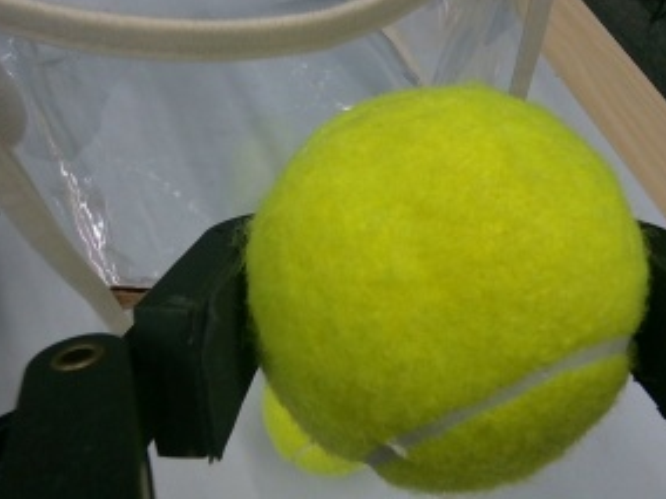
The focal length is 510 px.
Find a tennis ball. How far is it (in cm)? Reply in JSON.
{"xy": [446, 289], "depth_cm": 6.8}
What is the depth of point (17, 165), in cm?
14.8
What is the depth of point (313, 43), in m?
0.114
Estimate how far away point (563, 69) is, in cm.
42.7
